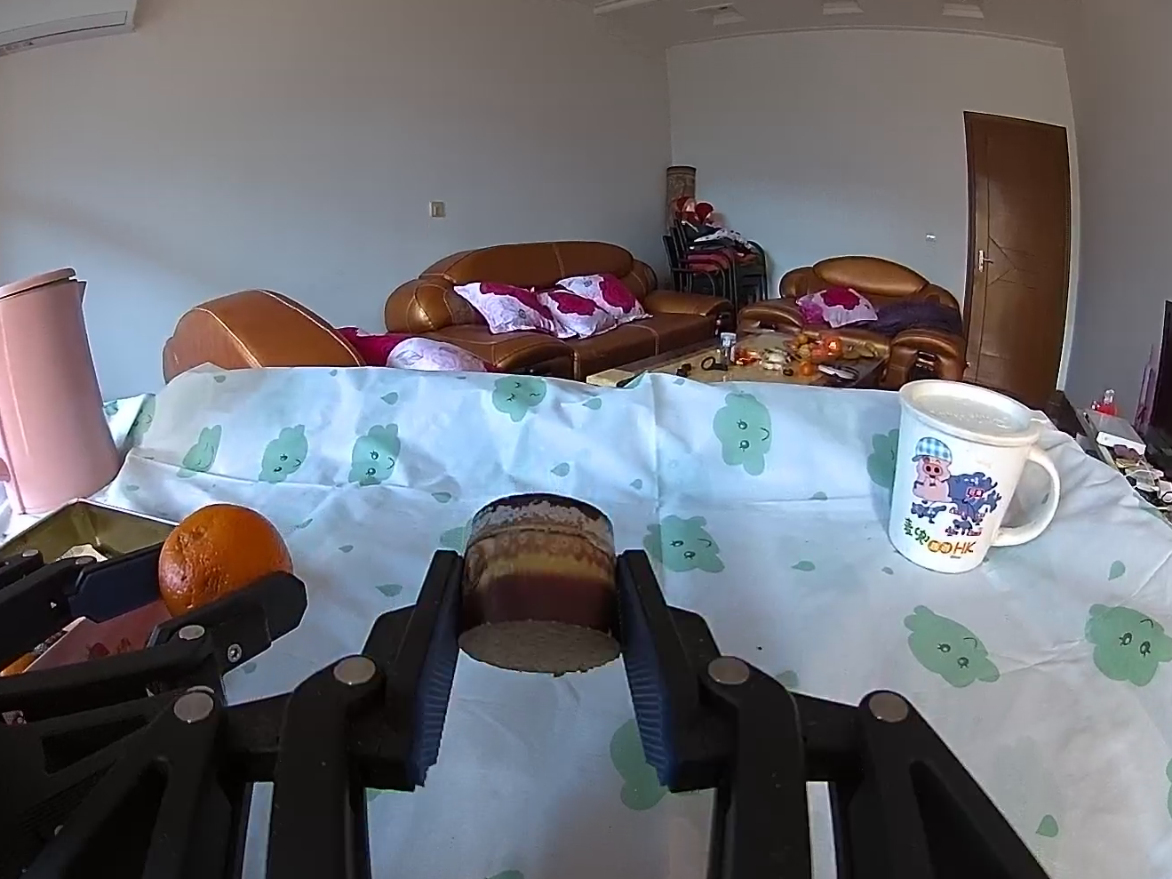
1. To get to the cartoon mug in this view, which way must the brown layered cake slide, left or right?
Right.
2. depth check: moving the brown layered cake to the cartoon mug, does it go closer to the camera or farther from it?
Farther.
3. Quick one: in the image, is the cloth @ (540, 846) right of the cartoon mug or left of it?
Left.
